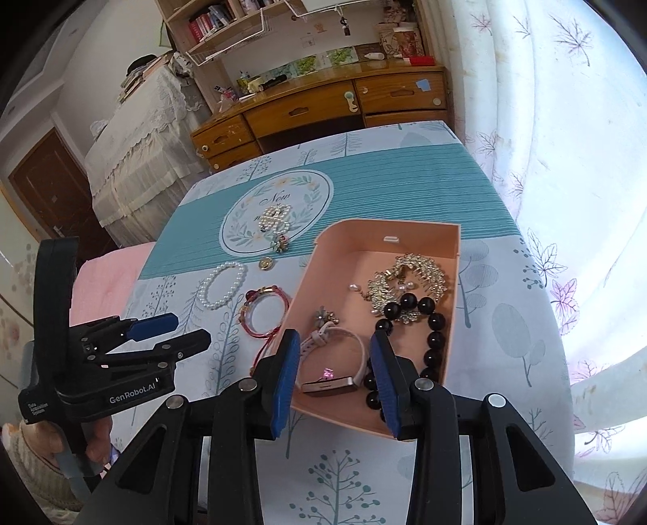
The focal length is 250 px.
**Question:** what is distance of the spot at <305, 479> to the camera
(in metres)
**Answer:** Approx. 0.156 m

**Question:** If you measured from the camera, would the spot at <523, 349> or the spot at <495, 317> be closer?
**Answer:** The spot at <523, 349>

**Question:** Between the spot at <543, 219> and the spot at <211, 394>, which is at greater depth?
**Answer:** The spot at <543, 219>

